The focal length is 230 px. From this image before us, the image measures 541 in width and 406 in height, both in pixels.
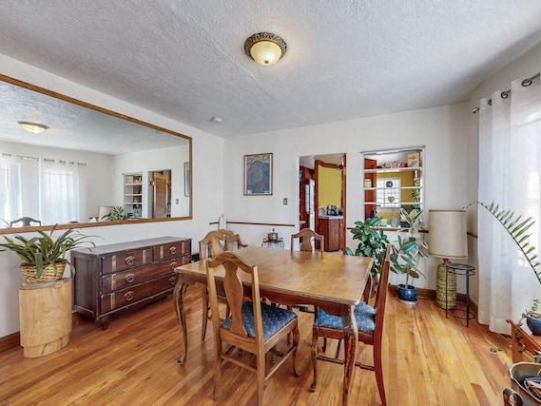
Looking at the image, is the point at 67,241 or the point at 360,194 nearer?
the point at 67,241

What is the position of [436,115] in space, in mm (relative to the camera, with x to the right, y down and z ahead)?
(2262, -1187, 3110)

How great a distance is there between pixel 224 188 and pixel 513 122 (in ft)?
13.6

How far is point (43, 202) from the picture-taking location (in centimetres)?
237

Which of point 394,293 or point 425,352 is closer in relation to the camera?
point 425,352

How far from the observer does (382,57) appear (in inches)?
80.5

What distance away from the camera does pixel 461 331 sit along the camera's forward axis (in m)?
2.27

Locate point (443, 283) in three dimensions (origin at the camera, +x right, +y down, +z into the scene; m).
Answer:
(2.11, 0.98, 2.79)

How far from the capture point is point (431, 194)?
316cm

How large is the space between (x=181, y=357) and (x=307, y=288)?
4.33ft

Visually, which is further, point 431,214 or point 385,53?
point 431,214

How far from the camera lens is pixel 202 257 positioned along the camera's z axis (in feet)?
7.35

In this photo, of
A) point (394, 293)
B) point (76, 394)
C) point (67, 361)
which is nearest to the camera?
point (76, 394)

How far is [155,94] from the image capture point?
111 inches

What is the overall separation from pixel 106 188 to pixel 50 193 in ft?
1.65

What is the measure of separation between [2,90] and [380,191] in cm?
483

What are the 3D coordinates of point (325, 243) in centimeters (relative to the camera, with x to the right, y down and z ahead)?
(136, 99, 568)

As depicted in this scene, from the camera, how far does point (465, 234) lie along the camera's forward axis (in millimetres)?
2573

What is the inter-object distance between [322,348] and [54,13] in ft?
10.5

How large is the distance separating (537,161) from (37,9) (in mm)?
3801

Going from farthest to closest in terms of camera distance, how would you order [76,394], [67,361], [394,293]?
[394,293], [67,361], [76,394]

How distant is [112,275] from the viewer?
2.46 m

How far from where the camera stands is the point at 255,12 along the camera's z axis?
5.20ft
